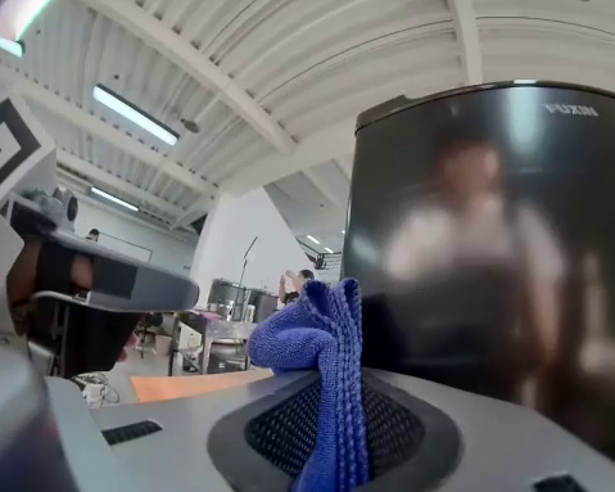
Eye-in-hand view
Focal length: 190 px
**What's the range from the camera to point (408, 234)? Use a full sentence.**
The picture puts point (408, 234) at a depth of 11.6 centimeters.

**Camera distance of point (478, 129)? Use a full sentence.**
Point (478, 129) appears at a camera distance of 10.3 centimeters.

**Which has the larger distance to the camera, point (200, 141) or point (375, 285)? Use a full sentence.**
In terms of distance to the camera, between point (200, 141) and point (375, 285) the larger belongs to point (200, 141).

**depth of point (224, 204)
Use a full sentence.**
Point (224, 204) is at a depth of 320.8 centimeters.

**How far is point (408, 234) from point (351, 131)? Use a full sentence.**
The estimated distance from point (351, 131) to point (408, 234) is 207.1 centimeters.

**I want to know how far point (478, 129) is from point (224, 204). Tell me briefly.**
Straight-line distance, point (478, 129) to point (224, 204): 350.8 centimeters.

